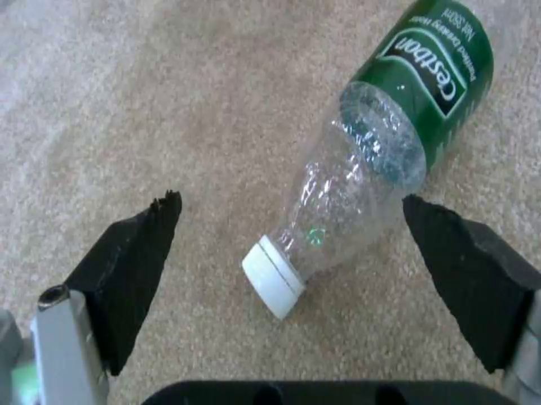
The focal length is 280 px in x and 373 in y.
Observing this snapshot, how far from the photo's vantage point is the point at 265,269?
133 millimetres

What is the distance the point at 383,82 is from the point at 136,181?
199 mm

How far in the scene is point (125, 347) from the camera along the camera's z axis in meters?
0.080

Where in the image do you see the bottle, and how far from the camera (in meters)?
(366, 168), 0.134 meters

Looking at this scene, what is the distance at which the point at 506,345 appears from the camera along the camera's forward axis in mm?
75

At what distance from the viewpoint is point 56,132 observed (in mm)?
290

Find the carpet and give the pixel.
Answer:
(141, 84)

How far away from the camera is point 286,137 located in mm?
211

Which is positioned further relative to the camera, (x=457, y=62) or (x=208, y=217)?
(x=208, y=217)

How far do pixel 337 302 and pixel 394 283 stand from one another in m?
0.033

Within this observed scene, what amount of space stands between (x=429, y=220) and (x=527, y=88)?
5.57 inches

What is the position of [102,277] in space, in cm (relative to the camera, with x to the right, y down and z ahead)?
(-4.5, 1.5, 7.2)

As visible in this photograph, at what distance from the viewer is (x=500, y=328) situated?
0.076 meters

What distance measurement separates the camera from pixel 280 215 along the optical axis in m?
0.188

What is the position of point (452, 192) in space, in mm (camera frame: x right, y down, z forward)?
(110, -4, 166)

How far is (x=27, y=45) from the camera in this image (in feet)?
1.254

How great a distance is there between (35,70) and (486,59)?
1.533 feet

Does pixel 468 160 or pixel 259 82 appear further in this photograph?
pixel 259 82

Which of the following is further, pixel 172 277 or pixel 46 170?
pixel 46 170
